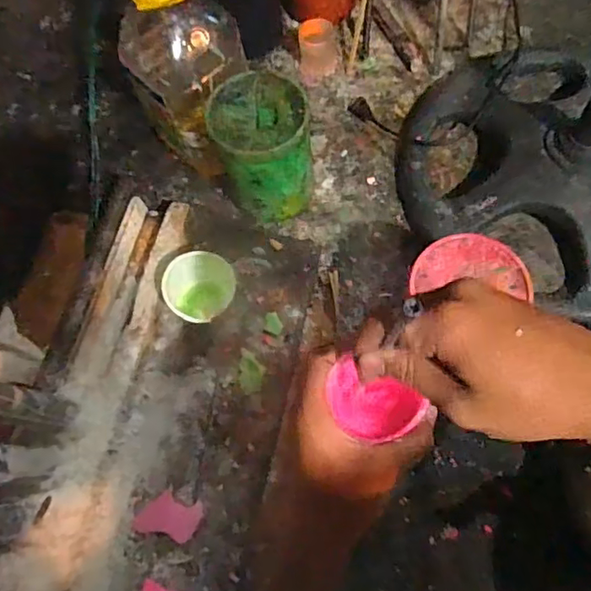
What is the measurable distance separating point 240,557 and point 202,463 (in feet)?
0.402

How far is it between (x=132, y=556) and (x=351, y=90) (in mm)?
775

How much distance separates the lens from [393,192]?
2.850 feet

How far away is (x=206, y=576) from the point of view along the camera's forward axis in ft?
2.255

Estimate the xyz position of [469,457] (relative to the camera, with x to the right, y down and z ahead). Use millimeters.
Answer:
(227, 211, 726)

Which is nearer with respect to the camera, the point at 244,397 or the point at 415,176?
the point at 244,397

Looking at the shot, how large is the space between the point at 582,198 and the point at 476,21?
1.412 ft

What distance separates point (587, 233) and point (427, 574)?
50.0 cm

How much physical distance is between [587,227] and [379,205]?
0.300 metres

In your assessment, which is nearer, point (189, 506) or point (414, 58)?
point (189, 506)

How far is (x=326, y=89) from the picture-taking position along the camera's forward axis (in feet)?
3.152

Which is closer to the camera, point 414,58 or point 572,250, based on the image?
point 572,250

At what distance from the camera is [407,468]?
0.729m

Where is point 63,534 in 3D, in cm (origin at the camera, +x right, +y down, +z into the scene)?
(-26.5, 27.5, 66.8)

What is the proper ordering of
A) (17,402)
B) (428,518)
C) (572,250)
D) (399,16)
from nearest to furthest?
(17,402) → (428,518) → (572,250) → (399,16)

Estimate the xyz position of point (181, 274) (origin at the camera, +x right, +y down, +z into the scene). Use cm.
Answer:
(-14.9, -2.8, 74.9)

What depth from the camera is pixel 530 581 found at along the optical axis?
67.6cm

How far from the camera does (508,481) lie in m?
0.711

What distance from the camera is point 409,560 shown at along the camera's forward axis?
70.0cm

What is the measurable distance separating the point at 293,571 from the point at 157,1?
0.702 meters

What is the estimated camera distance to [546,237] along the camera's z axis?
0.824 metres

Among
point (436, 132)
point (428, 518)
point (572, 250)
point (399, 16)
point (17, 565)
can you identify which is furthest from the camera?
point (399, 16)

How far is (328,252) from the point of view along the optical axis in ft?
2.763
